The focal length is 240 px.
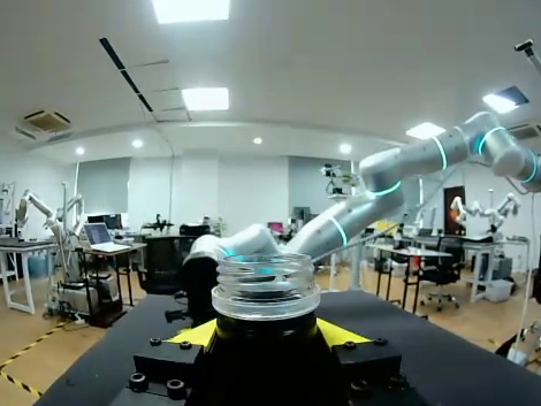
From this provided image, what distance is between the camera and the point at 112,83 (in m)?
1.744

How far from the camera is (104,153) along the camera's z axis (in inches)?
125.01

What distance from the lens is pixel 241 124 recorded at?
2913mm

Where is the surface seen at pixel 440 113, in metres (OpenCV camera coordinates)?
(2.130, -1.178, 2.377)

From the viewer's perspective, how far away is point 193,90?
7.060ft

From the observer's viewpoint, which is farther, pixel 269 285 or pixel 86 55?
pixel 86 55

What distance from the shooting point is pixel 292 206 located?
12.637 ft

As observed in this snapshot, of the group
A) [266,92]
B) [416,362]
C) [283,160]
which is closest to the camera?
[416,362]

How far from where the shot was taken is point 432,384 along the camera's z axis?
0.687ft

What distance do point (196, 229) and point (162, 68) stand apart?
1.483 m

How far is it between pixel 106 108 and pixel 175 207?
1866mm

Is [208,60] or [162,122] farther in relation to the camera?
[162,122]

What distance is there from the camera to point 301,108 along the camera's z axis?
2670 millimetres

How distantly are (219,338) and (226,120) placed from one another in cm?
304.8

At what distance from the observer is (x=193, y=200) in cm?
362.0

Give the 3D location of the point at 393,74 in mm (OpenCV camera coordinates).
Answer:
(1141, -1224, 1841)

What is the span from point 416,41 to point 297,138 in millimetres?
2169

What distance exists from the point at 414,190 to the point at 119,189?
5.199 m

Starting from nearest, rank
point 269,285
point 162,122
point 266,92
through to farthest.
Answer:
point 269,285 → point 266,92 → point 162,122

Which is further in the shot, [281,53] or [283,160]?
[283,160]

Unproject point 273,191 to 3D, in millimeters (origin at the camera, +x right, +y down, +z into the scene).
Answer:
(46, -182, 3853)

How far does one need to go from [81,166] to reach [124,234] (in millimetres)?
1715

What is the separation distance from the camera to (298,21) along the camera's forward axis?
52.53 inches
